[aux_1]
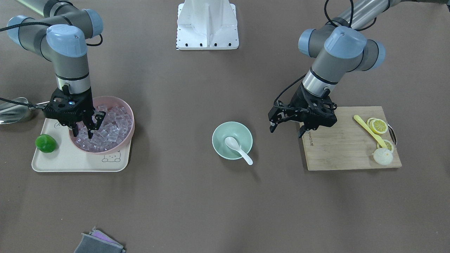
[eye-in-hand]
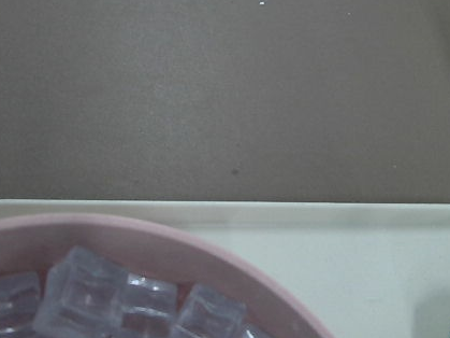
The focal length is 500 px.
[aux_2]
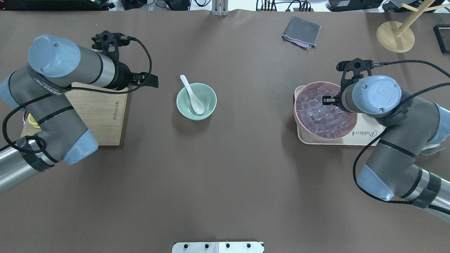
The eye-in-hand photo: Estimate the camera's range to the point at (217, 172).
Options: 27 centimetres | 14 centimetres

27 centimetres

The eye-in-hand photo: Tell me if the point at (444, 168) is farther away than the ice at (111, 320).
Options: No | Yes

Yes

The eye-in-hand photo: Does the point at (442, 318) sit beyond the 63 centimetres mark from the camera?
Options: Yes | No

No

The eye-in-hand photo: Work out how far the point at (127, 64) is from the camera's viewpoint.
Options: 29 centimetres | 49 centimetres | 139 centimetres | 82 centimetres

29 centimetres

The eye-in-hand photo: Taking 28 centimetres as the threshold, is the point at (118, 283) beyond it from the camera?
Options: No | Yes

No

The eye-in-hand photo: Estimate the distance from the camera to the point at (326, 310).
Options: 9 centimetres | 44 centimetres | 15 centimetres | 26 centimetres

26 centimetres

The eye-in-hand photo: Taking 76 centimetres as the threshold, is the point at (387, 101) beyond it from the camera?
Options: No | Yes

No

